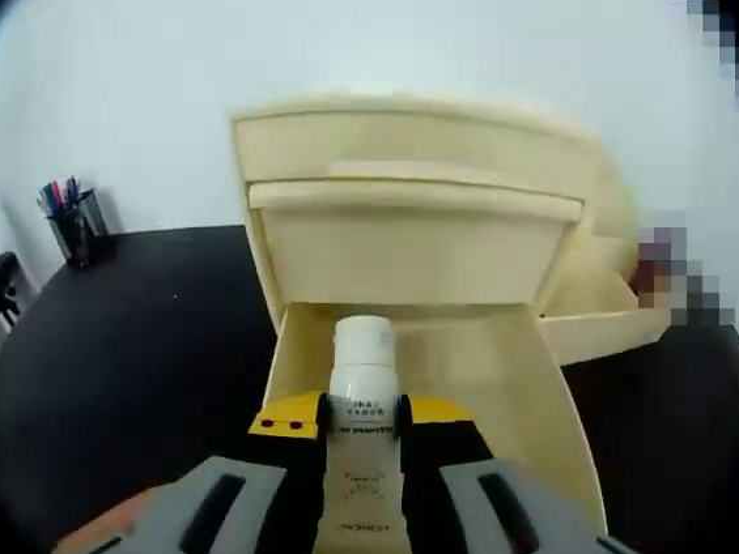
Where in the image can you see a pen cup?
[73,224]

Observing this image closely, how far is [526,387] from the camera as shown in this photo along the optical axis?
120 mm

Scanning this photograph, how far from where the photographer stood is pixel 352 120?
0.07 m

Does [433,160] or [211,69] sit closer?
[433,160]

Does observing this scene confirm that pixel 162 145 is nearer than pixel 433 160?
No

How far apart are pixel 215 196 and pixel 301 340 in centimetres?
25.8

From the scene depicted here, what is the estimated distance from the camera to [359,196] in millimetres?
88

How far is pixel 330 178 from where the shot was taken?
84 mm

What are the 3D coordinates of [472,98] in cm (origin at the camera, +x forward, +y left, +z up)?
(22.7, -10.9, 18.2)

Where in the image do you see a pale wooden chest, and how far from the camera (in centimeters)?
[417,152], 7.9 centimeters

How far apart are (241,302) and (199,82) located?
0.801 ft

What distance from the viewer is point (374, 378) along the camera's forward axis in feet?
0.33

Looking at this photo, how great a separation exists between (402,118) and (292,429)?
103 mm

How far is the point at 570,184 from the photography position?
8.2 centimetres

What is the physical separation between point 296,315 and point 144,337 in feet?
0.51

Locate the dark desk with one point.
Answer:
[128,348]

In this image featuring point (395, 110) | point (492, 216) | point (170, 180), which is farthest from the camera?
point (170, 180)

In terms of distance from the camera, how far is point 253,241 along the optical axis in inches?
3.85

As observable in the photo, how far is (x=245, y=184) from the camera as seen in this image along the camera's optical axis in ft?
0.27

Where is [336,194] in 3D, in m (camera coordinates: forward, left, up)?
(0.087, 0.011, 0.027)

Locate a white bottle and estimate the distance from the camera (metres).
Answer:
[360, 387], 0.100 metres
